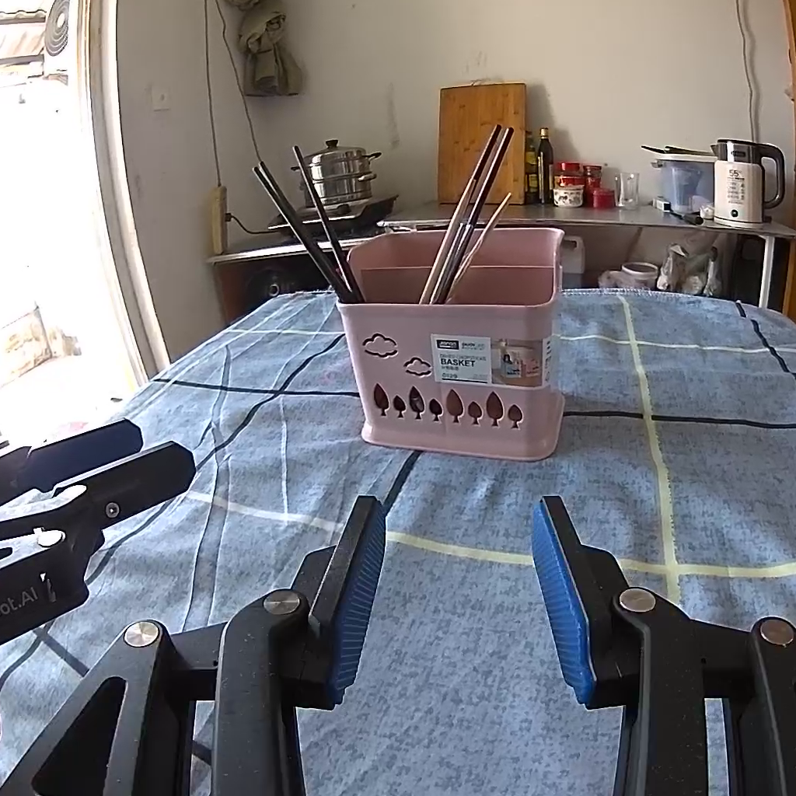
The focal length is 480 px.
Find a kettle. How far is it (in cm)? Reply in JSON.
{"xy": [740, 200], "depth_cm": 102.0}
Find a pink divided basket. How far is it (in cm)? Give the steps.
Location: (429, 407)
Opposite edges: (348, 344), (552, 343)
Size in pixels = √((552 − 348)² + (344 − 343)²) = 204 px
Actual size ≈ 13.9 cm
Depth = focal length × actual size ÷ size in pixels = 480 × 13.9 ÷ 204 = 32.7 cm
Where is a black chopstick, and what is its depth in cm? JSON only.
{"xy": [330, 274], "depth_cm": 31.8}
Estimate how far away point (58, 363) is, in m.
2.709
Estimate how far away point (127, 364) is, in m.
1.338
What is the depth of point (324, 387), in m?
0.443
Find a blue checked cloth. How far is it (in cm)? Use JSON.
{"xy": [714, 453], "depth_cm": 30.0}
